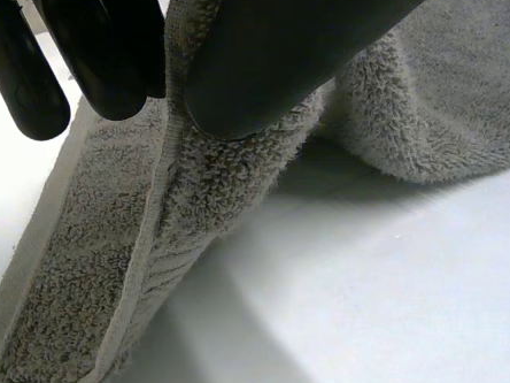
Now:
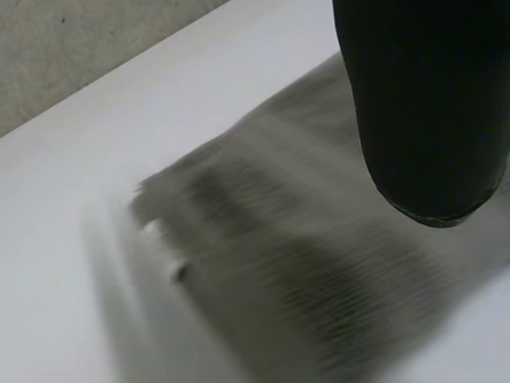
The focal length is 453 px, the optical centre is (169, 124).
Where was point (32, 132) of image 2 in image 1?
out of view
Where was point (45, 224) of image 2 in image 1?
out of view
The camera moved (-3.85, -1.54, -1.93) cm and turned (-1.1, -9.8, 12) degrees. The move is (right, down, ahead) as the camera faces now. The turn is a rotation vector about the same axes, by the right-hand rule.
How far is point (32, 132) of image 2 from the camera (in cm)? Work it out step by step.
Match in image 1: out of view, so can't triangulate
Depth ≈ 61.4 cm
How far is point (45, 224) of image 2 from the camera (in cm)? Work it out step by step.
Match in image 1: out of view, so can't triangulate
Depth ≈ 37.3 cm
